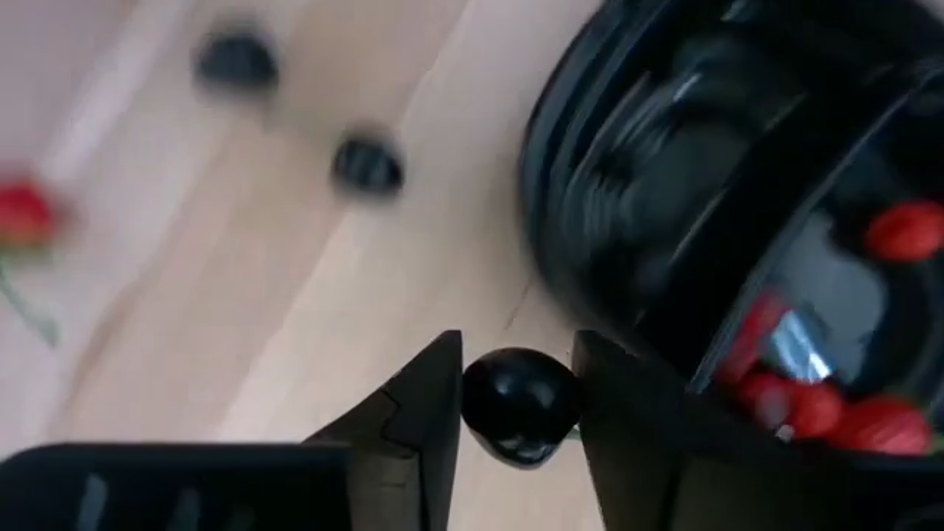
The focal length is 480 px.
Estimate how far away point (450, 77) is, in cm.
17.8
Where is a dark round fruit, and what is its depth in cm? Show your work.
Position in the image: (365, 167)
Opposite edges: (335, 156), (401, 172)
Size in the image = √((401 − 335)² + (172 − 156)²) = 68 px
True size ≈ 2.2 cm
Depth = focal length × true size ÷ size in the image = 480 × 2.2 ÷ 68 = 15.5 cm
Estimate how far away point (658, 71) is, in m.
0.180
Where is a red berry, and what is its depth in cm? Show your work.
Position in the image: (906, 230)
Opposite edges: (904, 204), (904, 260)
Size in the image = 260 − 204 = 56 px
True size ≈ 2.3 cm
Depth = focal length × true size ÷ size in the image = 480 × 2.3 ÷ 56 = 19.7 cm
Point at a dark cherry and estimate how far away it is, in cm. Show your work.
Position in the image: (519, 385)
Opposite edges: (470, 366), (564, 436)
Size in the image = √((564 − 470)² + (436 − 366)²) = 117 px
True size ≈ 2.2 cm
Depth = focal length × true size ÷ size in the image = 480 × 2.2 ÷ 117 = 9.0 cm
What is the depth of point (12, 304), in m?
0.161
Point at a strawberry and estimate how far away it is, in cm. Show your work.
Position in the image: (817, 404)
Opposite edges: (814, 384), (814, 437)
Size in the image = 437 − 384 = 53 px
True size ≈ 2.0 cm
Depth = focal length × true size ÷ size in the image = 480 × 2.0 ÷ 53 = 18.1 cm
